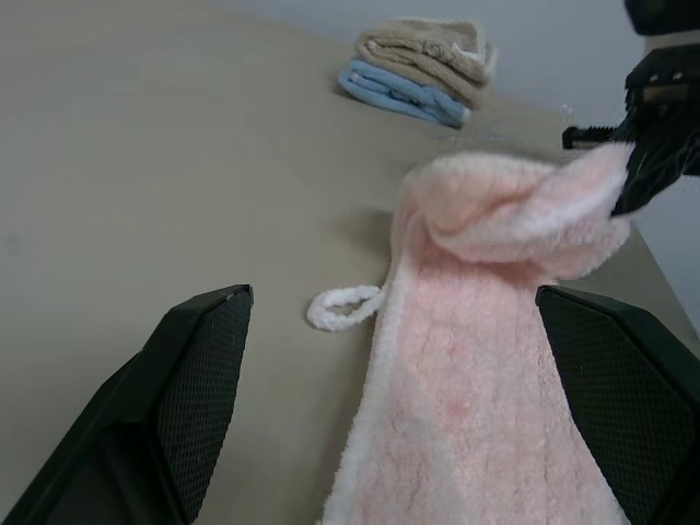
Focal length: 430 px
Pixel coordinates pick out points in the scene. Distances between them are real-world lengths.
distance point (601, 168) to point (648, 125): 4.3 centimetres
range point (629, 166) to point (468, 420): 15.0 centimetres
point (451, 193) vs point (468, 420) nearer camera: Point (468, 420)
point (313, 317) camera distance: 21.5 centimetres
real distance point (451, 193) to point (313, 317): 9.9 centimetres
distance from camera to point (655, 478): 6.3 centimetres
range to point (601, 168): 21.5 centimetres
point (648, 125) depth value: 22.6 centimetres
